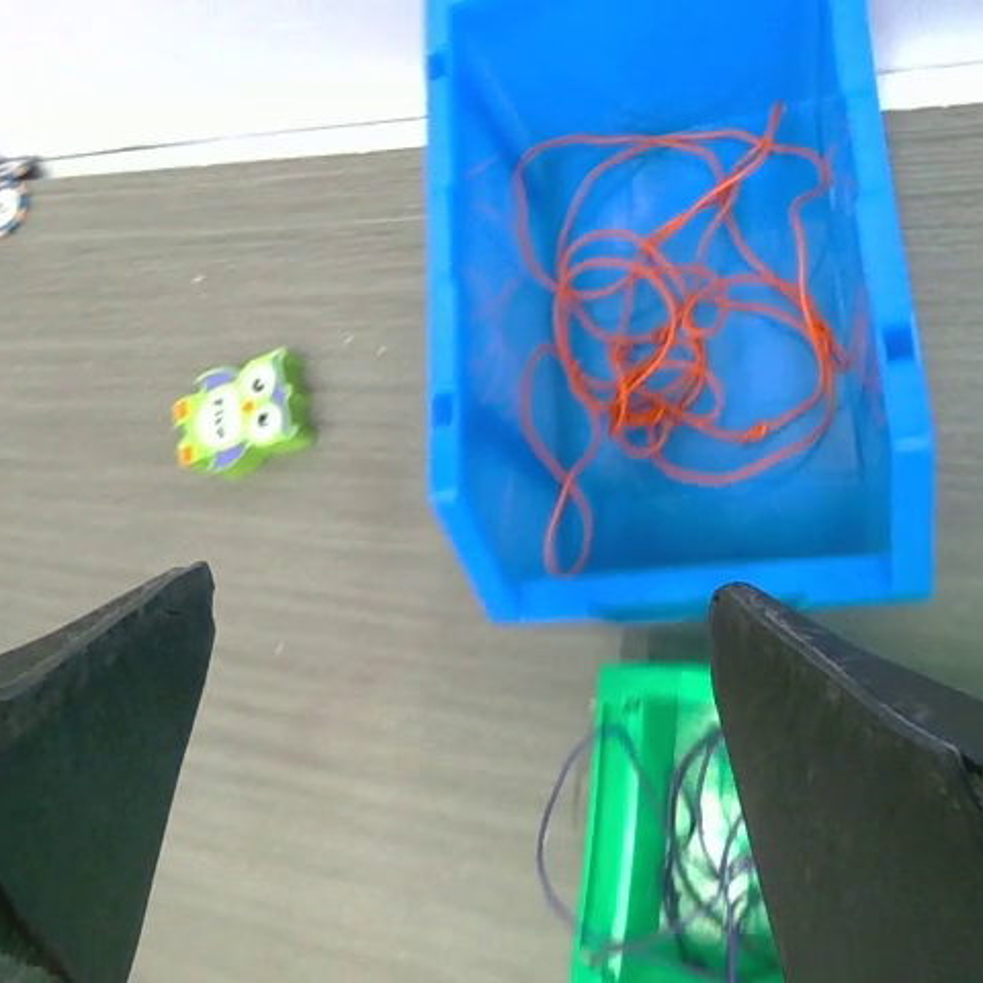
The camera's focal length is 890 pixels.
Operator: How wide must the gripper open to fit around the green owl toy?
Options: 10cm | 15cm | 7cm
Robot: 7cm
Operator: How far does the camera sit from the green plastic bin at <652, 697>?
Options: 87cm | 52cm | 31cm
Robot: 31cm
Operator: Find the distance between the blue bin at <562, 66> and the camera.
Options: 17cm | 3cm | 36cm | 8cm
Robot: 36cm
